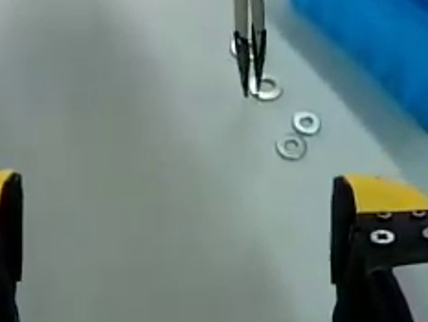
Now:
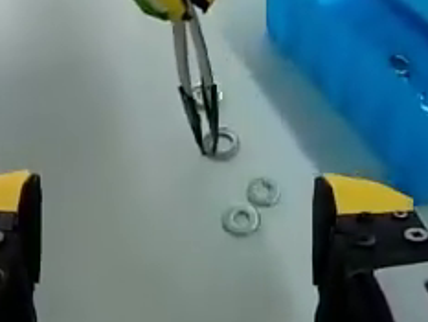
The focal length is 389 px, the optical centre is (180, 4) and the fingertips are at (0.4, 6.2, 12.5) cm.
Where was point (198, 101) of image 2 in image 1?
[250, 44]
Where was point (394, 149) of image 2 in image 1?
[405, 91]
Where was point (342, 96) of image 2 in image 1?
[358, 50]
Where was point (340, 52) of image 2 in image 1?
[355, 14]
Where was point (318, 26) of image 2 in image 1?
out of view
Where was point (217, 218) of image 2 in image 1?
[267, 146]
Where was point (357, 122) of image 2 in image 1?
[373, 70]
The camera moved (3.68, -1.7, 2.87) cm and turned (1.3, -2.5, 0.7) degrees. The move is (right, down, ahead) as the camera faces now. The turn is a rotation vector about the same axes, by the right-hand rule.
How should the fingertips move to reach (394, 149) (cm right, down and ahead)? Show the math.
In image 1: (405, 91)
Lens distortion: too large to triangulate
Estimated depth: about 14.8 cm
Right of the camera: about 9.7 cm
Down from the camera: about 6.6 cm
From the fingertips = (right, down, depth) - fingertips = (9.7, 6.6, 14.8) - (0.4, 6.2, 12.5) = (9.3, 0.4, 2.3) cm
Between the fingers? no
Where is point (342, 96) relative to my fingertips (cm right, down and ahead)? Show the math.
In image 1: (358, 50)
Lens distortion: too large to triangulate
Estimated depth: about 18.3 cm
Right of the camera: about 8.3 cm
Down from the camera: about 4.7 cm
From the fingertips = (right, down, depth) - fingertips = (8.3, 4.7, 18.3) - (0.4, 6.2, 12.5) = (7.9, -1.5, 5.8) cm
Between the fingers? no
